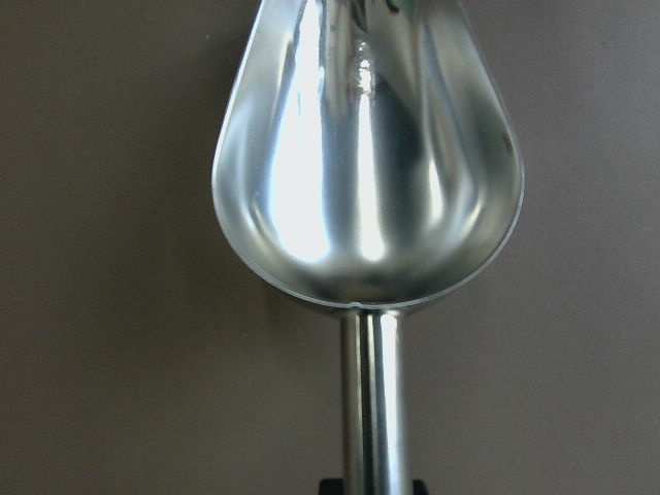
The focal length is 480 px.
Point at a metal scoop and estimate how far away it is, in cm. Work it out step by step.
Location: (367, 167)
Endpoints: (233, 247), (500, 247)
Apparent size = 500 − 233 = 267 px
Actual size ≈ 8.3 cm
Depth = focal length × actual size ÷ apparent size = 480 × 8.3 ÷ 267 = 14.9 cm
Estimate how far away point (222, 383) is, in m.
0.219
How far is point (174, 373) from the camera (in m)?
0.221
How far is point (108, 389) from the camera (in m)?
0.222
